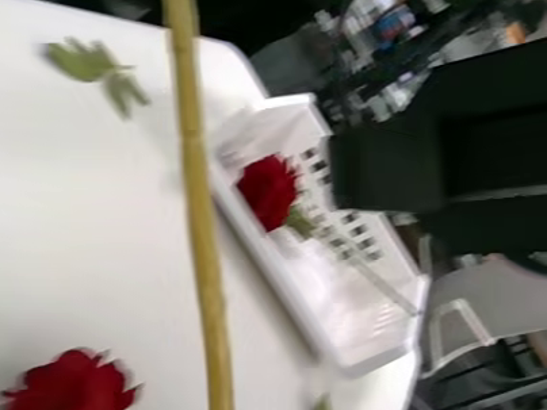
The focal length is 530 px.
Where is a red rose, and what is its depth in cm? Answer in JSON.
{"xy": [270, 188], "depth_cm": 67.9}
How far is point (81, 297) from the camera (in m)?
0.455
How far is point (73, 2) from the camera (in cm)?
206.9
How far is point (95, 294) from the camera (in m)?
0.469
